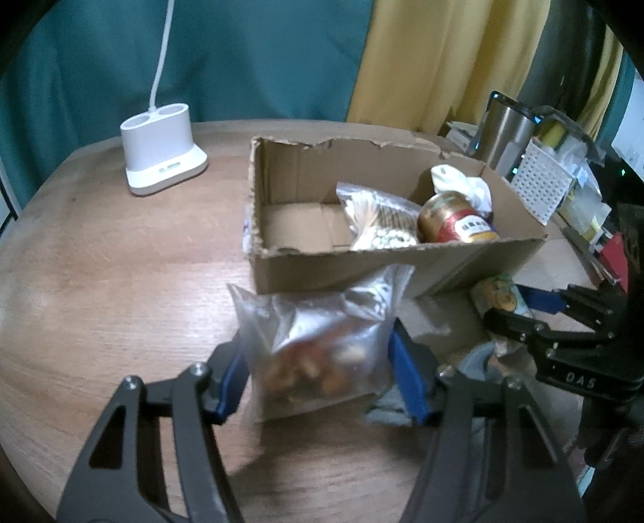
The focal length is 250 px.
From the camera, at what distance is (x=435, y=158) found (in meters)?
0.214

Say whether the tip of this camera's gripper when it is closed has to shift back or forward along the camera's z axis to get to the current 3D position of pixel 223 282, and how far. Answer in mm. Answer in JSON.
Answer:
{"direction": "forward", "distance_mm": 35}

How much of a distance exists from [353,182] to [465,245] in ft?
0.431

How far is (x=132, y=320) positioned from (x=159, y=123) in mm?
214

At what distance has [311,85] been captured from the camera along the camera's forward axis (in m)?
0.358

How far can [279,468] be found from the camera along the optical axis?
0.313 feet

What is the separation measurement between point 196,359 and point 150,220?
0.147m

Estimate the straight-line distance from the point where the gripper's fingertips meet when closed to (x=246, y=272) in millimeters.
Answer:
74

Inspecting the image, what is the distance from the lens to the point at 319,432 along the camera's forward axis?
112 millimetres

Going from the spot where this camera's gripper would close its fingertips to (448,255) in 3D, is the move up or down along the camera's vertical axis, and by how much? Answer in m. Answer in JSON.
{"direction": "up", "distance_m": 0.039}

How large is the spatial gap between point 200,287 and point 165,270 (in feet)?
0.118

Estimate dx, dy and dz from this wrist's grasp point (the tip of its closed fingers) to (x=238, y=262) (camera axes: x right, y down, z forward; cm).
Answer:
(-6.1, -3.5, 4.7)

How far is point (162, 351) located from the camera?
0.409 feet

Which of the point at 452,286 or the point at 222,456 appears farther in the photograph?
the point at 452,286

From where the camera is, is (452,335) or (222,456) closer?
(222,456)

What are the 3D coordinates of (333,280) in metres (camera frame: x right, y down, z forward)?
(0.006, 0.009, 0.123)

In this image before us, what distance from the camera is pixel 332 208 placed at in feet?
0.742

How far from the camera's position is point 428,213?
7.42 inches

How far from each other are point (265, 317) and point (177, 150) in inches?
10.52

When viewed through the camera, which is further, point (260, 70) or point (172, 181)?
point (260, 70)

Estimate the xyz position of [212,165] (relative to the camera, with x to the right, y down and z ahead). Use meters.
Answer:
(-0.133, -0.119, 0.266)

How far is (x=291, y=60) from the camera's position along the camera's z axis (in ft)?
1.014

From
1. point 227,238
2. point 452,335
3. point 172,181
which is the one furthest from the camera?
point 172,181

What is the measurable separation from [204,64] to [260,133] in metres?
0.171

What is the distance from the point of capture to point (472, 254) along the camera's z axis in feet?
0.433

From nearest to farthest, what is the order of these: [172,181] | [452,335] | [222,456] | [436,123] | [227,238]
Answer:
[222,456]
[452,335]
[227,238]
[172,181]
[436,123]

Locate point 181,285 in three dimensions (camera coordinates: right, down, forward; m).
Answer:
(-0.100, 0.016, 0.158)
